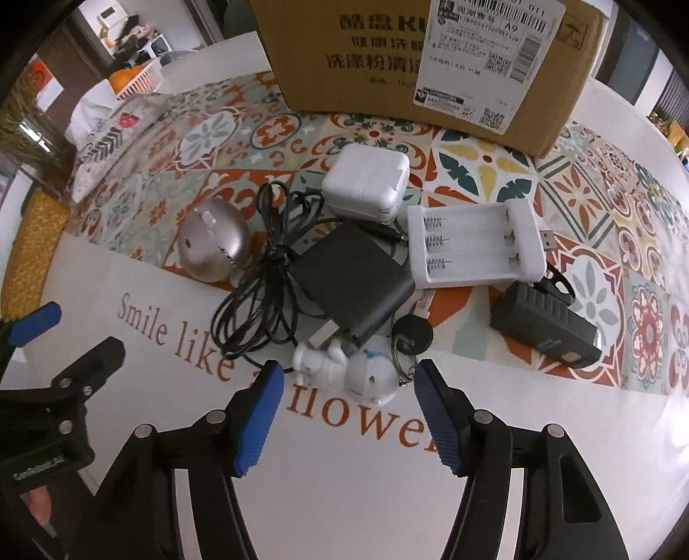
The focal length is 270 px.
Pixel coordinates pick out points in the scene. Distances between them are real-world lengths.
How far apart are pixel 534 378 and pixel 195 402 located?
21.5cm

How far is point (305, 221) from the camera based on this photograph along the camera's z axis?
150 millimetres

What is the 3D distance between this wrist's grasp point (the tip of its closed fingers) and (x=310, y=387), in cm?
2.9

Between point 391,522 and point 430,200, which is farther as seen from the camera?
point 430,200

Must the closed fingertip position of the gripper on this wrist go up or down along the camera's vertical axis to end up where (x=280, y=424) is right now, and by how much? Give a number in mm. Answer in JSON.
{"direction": "down", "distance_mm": 37}

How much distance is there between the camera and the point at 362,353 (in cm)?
12.2

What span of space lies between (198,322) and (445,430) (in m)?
0.161

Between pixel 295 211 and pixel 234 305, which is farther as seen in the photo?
pixel 295 211

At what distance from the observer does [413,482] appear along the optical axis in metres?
0.118

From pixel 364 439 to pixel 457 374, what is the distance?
0.061 metres

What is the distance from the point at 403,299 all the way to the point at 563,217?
150 mm

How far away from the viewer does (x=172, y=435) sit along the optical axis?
6.3 cm

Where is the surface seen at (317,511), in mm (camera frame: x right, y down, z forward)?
(-18, 129, 120)

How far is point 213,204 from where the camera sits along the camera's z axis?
150 mm

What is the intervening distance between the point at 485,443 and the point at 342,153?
0.161 m

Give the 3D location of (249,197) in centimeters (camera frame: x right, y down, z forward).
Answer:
(-7.5, -7.5, 18.2)

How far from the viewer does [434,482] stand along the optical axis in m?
0.116

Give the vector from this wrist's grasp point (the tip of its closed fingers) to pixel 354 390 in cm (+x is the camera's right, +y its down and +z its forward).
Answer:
(0.2, 0.6, -1.4)

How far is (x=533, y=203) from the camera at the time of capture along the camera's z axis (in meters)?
0.151

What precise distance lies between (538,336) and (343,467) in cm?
12.8

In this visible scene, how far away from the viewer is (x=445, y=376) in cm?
13.2

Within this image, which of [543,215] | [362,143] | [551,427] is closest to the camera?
[551,427]

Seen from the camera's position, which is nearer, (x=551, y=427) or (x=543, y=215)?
(x=551, y=427)

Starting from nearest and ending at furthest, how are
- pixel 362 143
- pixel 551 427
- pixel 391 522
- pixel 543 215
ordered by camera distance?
pixel 551 427 < pixel 391 522 < pixel 543 215 < pixel 362 143

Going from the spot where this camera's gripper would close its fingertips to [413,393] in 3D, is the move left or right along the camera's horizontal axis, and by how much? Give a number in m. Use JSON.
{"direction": "right", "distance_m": 0.034}

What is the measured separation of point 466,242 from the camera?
0.134 meters

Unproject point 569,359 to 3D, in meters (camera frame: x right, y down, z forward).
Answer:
(0.128, 0.036, 0.111)
